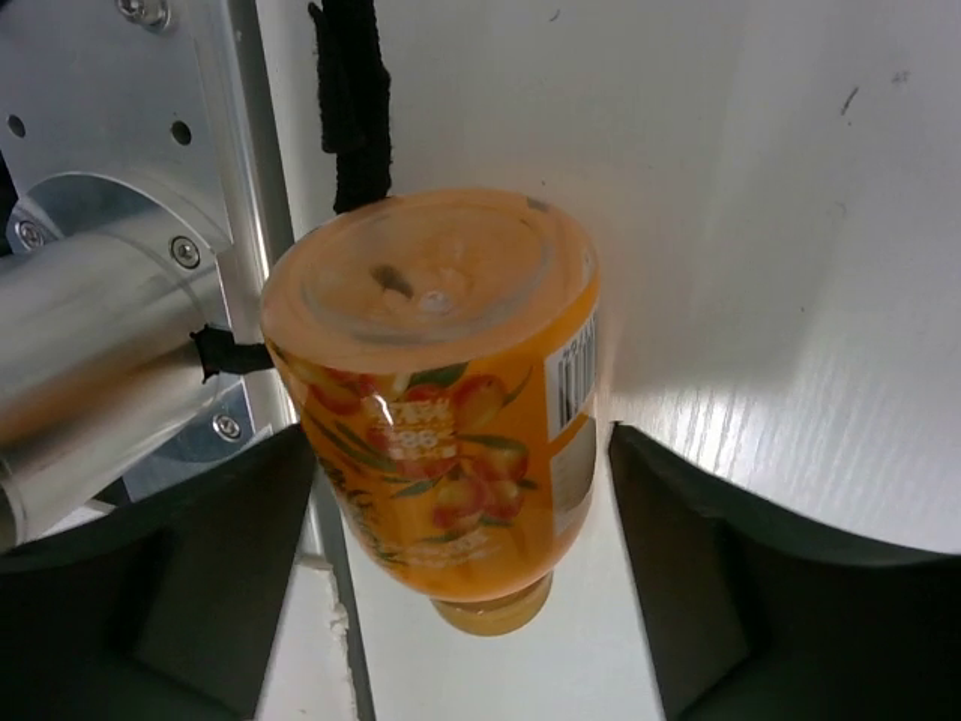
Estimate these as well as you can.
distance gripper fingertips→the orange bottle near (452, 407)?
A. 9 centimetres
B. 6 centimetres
B
